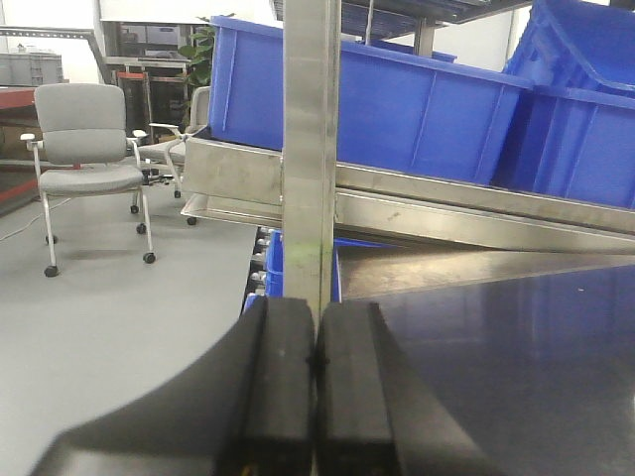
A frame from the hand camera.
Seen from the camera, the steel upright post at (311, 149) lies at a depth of 23.1 in.
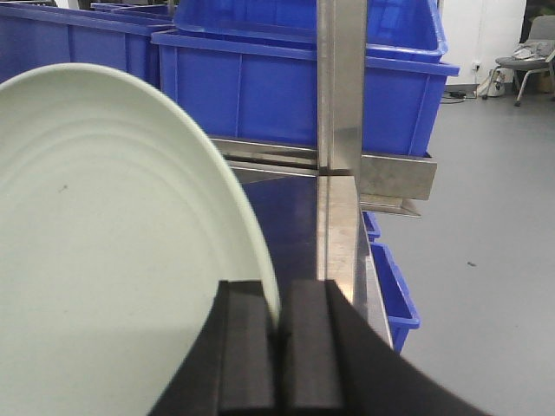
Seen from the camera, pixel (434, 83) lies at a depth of 26.4 in.
